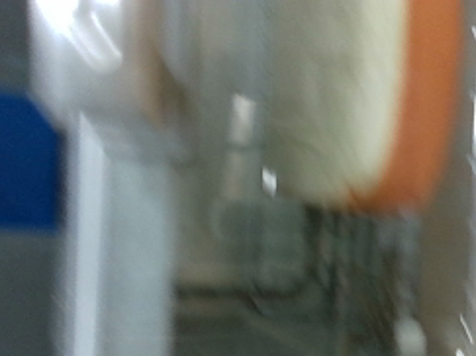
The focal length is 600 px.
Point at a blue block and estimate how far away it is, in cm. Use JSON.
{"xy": [24, 141], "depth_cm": 21.7}
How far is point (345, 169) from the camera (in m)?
0.221
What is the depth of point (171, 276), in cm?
16.5
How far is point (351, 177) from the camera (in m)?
0.216
